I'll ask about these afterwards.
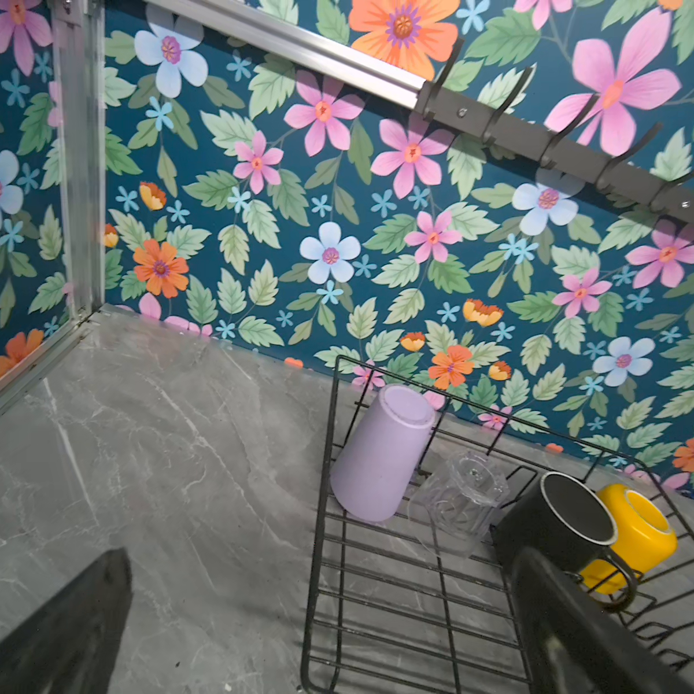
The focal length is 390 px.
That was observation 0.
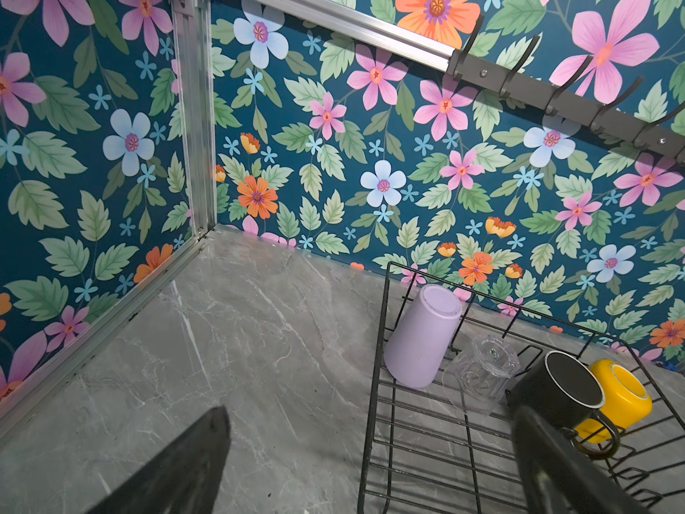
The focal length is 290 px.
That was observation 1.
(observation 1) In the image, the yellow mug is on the right.
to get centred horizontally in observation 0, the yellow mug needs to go left.
